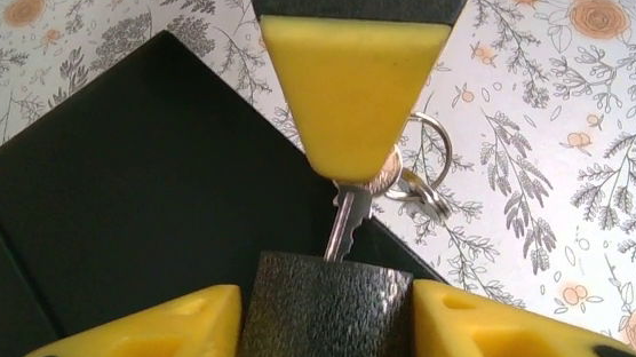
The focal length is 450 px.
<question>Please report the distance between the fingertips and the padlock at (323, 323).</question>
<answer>1.1 cm</answer>
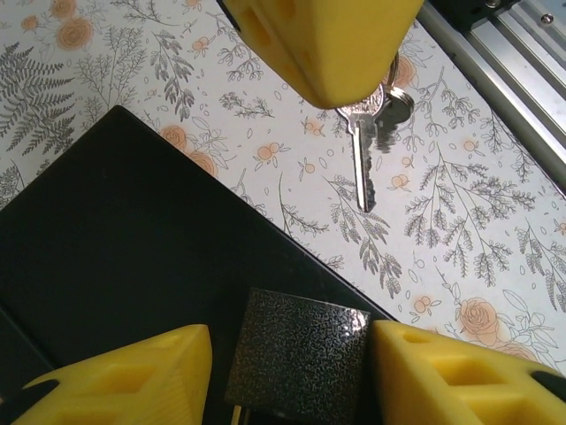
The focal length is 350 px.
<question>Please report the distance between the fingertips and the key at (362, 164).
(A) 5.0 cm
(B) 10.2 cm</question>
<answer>A</answer>
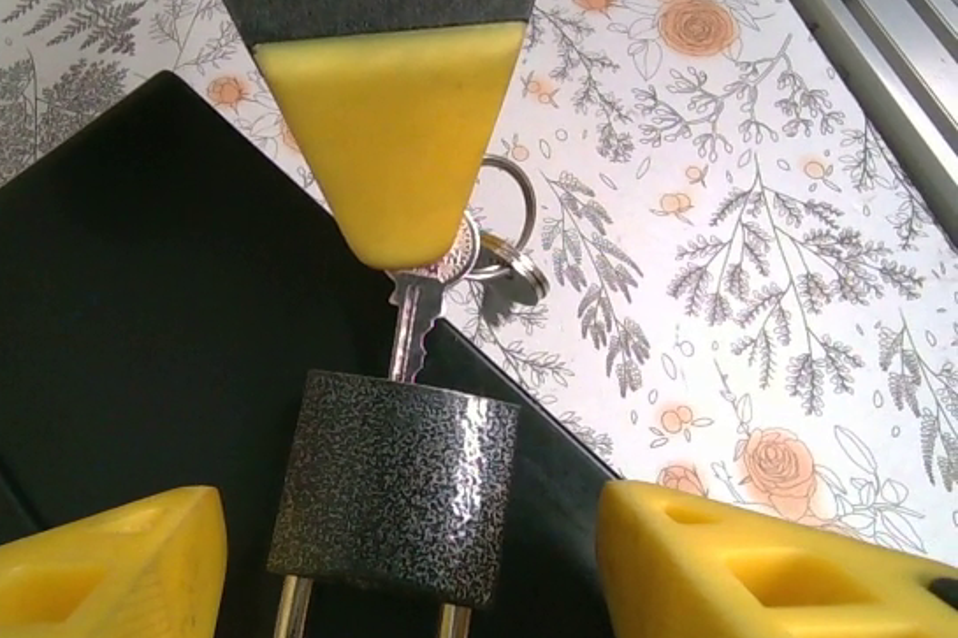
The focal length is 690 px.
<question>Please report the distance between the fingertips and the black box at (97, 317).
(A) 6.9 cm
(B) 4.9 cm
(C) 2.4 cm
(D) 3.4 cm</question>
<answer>A</answer>
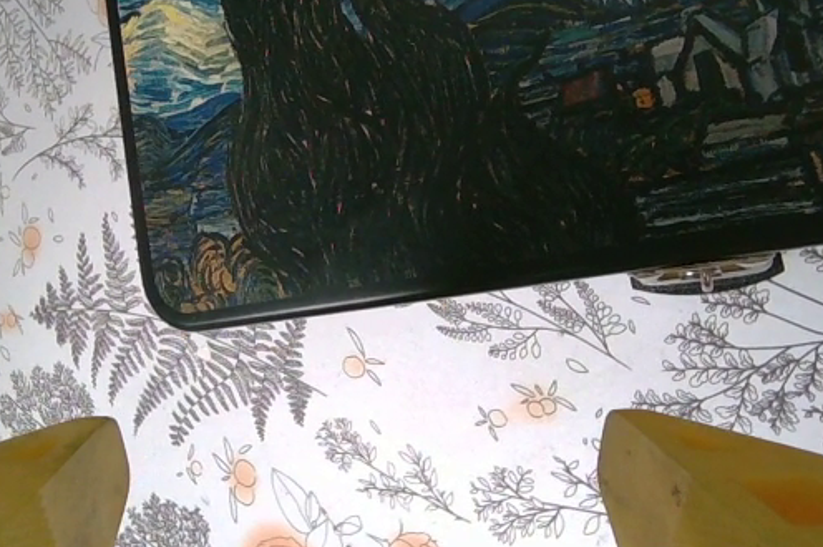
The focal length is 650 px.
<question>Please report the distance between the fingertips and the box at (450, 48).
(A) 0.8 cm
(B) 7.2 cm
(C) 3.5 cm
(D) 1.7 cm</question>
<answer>B</answer>
